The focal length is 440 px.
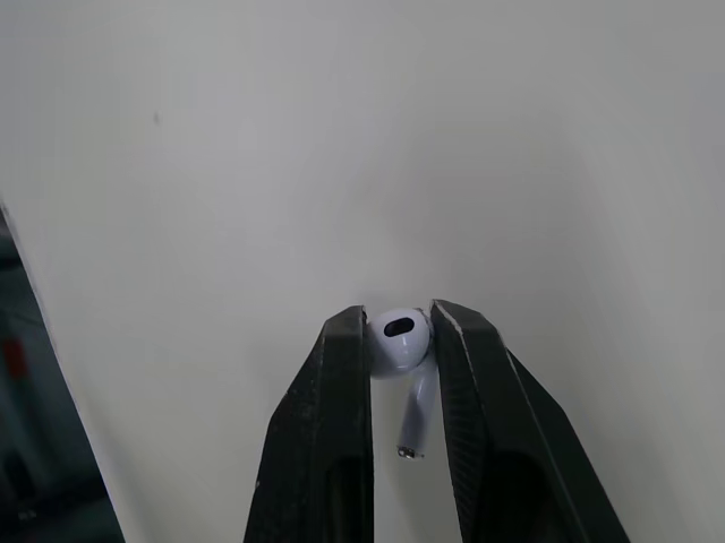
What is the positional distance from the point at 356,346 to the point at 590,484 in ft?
0.130

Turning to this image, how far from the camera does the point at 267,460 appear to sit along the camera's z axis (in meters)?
0.062

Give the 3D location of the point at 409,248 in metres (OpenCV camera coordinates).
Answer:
(0.013, -0.006, 0.121)

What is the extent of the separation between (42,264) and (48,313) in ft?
0.051

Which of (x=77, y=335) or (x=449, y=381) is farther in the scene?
(x=77, y=335)

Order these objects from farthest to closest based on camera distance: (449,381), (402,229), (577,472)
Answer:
(402,229) → (449,381) → (577,472)

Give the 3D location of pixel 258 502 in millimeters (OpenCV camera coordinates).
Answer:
(-13, 30, 57)

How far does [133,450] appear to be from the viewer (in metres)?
0.135

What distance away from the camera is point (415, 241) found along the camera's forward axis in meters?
0.121

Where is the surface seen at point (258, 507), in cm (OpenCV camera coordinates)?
(-1.3, 3.1, 5.7)

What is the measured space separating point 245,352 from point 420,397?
0.180 ft

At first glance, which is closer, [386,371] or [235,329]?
[386,371]

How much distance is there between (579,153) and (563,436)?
85 millimetres

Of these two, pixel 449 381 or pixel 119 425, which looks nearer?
pixel 449 381

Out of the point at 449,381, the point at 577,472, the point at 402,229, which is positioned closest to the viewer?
the point at 577,472

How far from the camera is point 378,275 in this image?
12.1cm

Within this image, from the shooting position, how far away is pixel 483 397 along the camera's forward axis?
0.065 metres

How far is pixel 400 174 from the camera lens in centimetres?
12.1

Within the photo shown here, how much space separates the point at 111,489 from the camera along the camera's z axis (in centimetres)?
13.7

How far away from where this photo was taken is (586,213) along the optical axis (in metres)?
0.120

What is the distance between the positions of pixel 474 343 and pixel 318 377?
26mm

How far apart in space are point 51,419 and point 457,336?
122 mm

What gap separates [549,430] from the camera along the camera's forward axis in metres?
0.063
